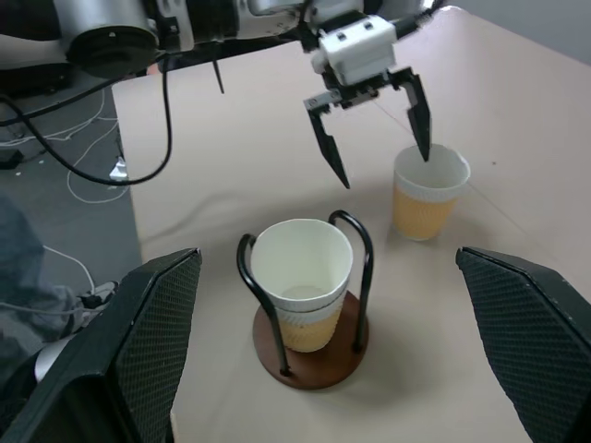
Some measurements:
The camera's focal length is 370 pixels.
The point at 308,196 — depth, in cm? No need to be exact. approximately 45 cm
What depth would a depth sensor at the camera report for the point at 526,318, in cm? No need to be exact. approximately 7 cm
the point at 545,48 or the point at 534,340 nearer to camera the point at 534,340
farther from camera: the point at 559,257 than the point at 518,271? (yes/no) yes
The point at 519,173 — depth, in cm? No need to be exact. approximately 46 cm
